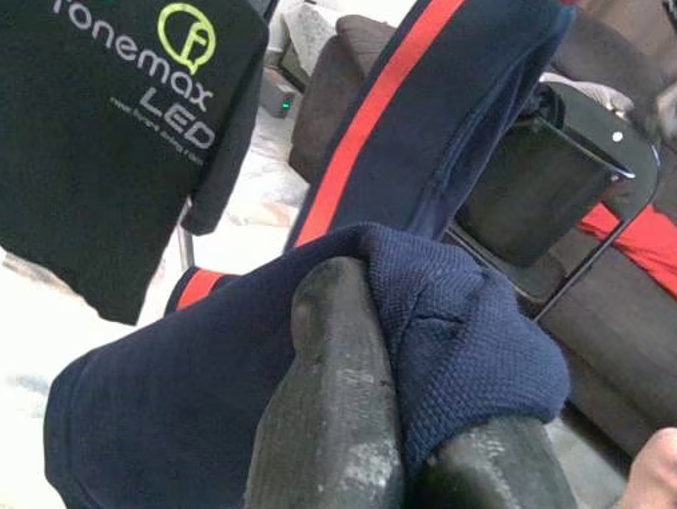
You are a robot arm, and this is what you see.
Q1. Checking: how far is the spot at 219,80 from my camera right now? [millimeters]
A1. I'd estimate 660 mm.

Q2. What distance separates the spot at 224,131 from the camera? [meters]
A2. 0.695 m or so.

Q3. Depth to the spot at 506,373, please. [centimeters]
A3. Maybe 6.1 cm.

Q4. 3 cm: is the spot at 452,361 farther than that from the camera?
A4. yep

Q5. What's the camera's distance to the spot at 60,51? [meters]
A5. About 0.650 m.

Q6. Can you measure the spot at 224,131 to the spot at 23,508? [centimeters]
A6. About 60.7 cm, straight-line.

